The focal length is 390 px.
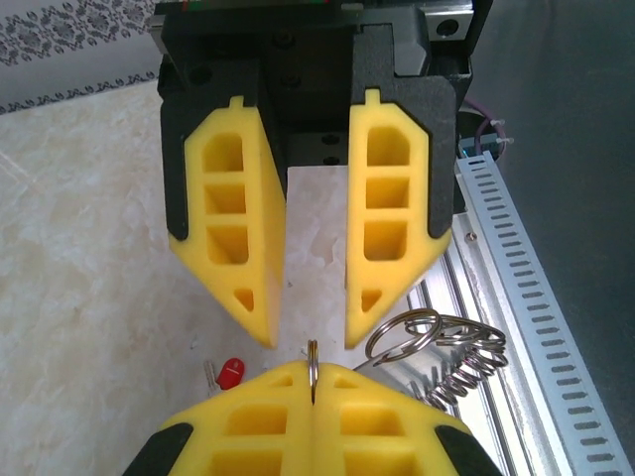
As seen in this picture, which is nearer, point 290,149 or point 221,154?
point 221,154

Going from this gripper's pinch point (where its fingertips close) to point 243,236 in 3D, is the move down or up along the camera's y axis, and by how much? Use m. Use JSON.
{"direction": "up", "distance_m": 0.036}

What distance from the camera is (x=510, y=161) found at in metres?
0.429

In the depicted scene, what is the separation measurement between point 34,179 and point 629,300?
725mm

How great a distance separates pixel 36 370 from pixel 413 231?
463mm

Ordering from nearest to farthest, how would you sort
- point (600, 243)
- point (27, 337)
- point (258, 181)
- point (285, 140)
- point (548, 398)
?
point (258, 181) < point (285, 140) < point (548, 398) < point (600, 243) < point (27, 337)

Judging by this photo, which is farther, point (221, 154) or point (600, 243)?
point (600, 243)

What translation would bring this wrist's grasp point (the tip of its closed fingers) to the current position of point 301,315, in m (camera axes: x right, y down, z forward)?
(-0.010, 0.039, 0.292)

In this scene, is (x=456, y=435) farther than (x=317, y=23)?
No

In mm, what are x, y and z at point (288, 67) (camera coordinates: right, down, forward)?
(-7, -51, 114)

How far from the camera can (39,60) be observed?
65.0 centimetres

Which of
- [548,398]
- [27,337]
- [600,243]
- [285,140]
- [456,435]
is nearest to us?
[456,435]

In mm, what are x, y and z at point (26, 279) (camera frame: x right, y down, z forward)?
(-346, 46, 469)

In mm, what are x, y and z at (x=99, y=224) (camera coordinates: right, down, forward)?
(-267, -21, 491)

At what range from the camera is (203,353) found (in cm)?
38.4

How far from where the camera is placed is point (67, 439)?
14.39 inches

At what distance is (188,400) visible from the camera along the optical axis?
0.364m

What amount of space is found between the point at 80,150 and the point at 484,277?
1.860ft

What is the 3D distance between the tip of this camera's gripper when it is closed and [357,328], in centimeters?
1.7

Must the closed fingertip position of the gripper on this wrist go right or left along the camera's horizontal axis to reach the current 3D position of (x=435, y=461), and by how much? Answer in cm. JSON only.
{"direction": "right", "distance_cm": 1.7}

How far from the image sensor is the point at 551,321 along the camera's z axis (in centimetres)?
34.0

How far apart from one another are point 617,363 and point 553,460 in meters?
0.098

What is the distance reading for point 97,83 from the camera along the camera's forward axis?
2.270ft

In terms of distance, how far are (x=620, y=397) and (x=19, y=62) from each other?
0.917 m

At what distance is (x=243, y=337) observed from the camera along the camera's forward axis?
385mm

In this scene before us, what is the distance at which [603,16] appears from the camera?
513 mm

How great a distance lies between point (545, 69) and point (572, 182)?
177 millimetres
